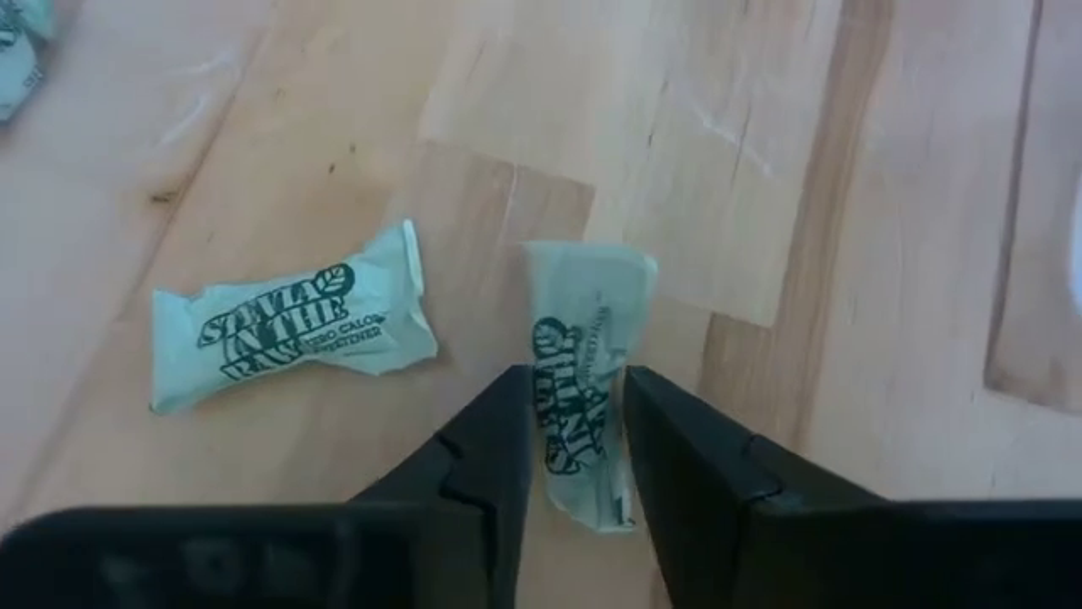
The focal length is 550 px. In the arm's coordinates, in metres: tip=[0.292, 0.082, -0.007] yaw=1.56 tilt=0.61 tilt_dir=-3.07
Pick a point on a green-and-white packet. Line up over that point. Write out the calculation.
Green-and-white packet: at (592, 279)
Spot straight below the gripper: (590, 394)
Error right in the picture ≈ 0.001 m
Error up in the picture ≈ 0.022 m
Picture right, in the arm's axes = (cos(yaw), sin(yaw)) = (cos(1.56), sin(1.56)) = (0.011, 1.000)
Picture up, in the arm's axes = (-sin(yaw), cos(yaw)) = (-1.000, 0.011)
Move = error right · picture right + error up · picture up = 0.001 · (0.011, 1.000) + 0.022 · (-1.000, 0.011) = (-0.022, 0.001) m
New position = tip + move = (0.292, 0.082) + (-0.022, 0.001) = (0.270, 0.083) m
Length of the move = √((-0.022)² + 0.001²) = 0.022 m
Lined up to begin with (within 0.02 m)? 0.022 ≥ 0.02, so no
